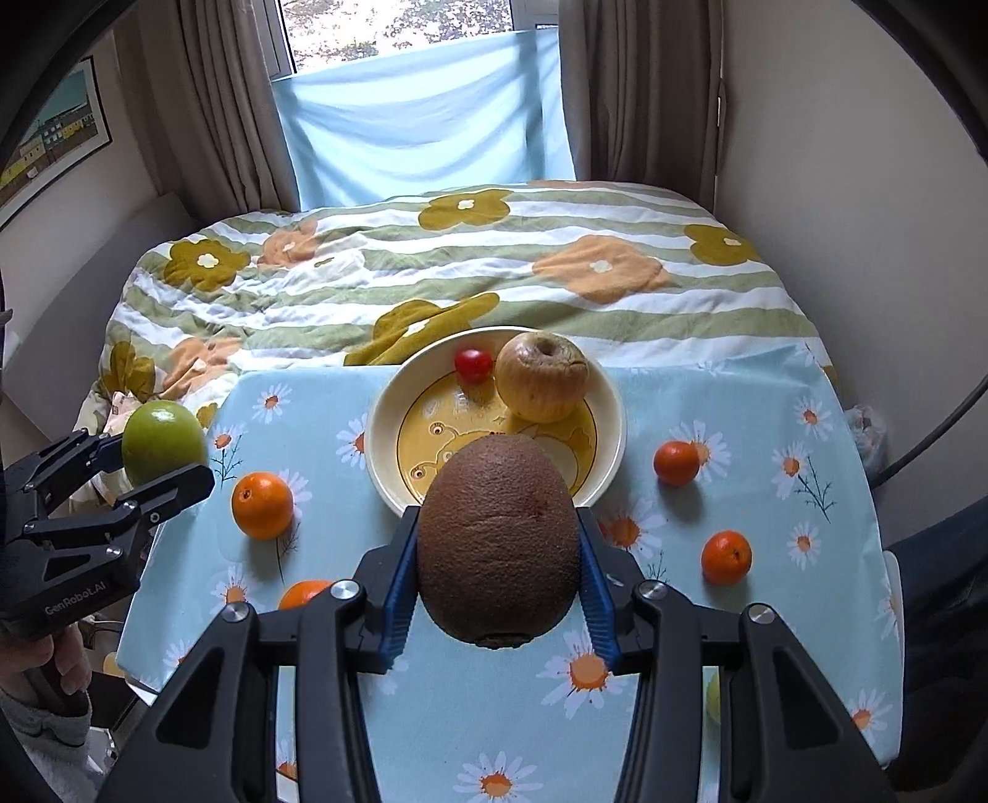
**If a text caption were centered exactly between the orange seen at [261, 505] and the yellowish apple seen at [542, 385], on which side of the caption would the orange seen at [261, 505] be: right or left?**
left

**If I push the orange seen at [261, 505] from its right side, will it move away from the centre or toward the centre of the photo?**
away from the centre

